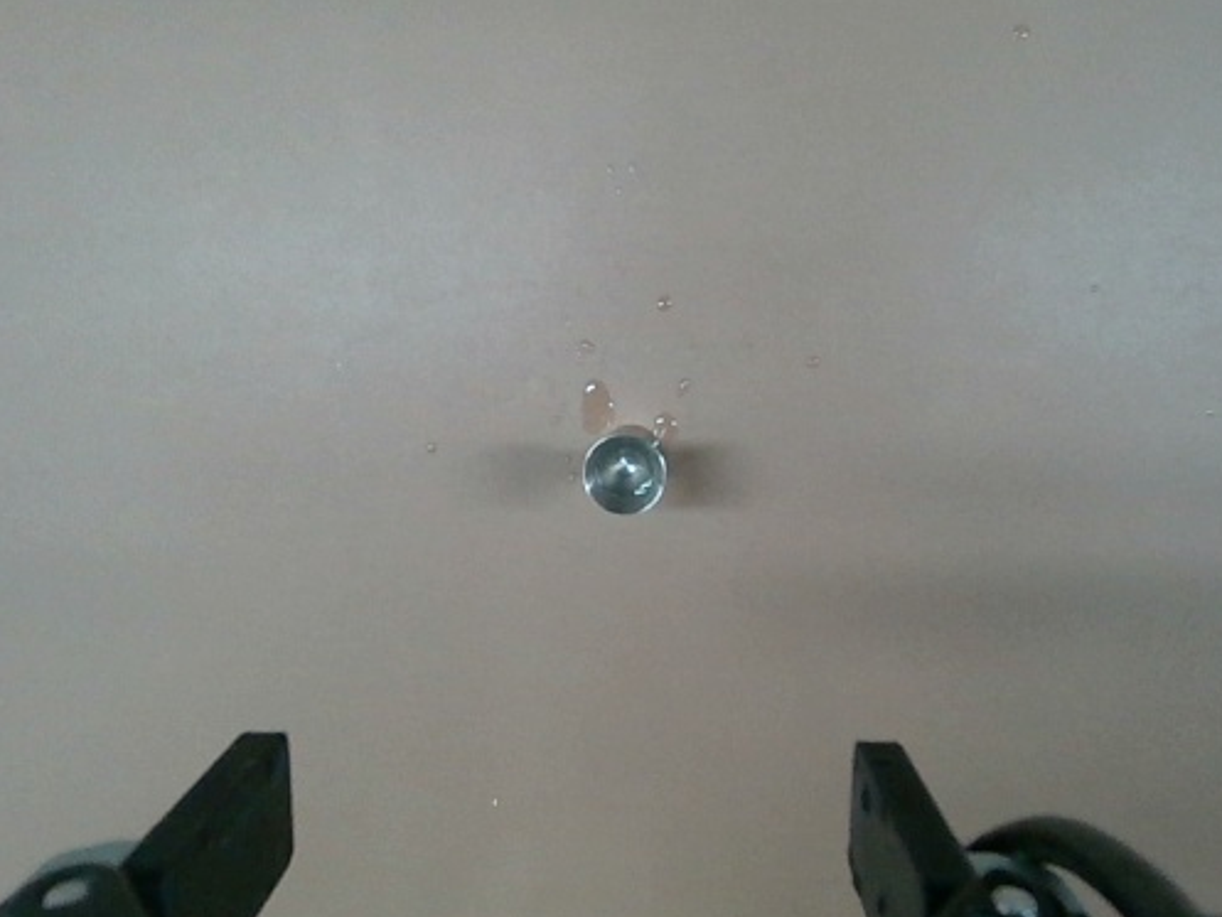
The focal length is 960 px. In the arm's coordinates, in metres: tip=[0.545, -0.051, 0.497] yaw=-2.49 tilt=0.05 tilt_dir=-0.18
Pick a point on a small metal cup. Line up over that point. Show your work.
Small metal cup: pixel (628, 465)
Where the gripper would land: (640, 500)
Offset right in the image ≈ -0.006 m
Offset up in the image ≈ 0.021 m
Image right, in the arm's axes = (cos(yaw), sin(yaw)) = (cos(-2.49), sin(-2.49)) = (-0.795, -0.606)
Image up, in the arm's axes = (-sin(yaw), cos(yaw)) = (0.606, -0.795)
Move = offset right * image right + offset up * image up = -0.006 * (-0.795, -0.606) + 0.021 * (0.606, -0.795) = (0.017, -0.013) m
Goal = tip + move = (0.545, -0.051) + (0.017, -0.013) = (0.562, -0.064) m
Distance to move = sqrt(0.017^2 + (-0.013)^2) = 0.021 m
Lined up before moving (within 0.02 m)? 0.021 >= 0.02, so no
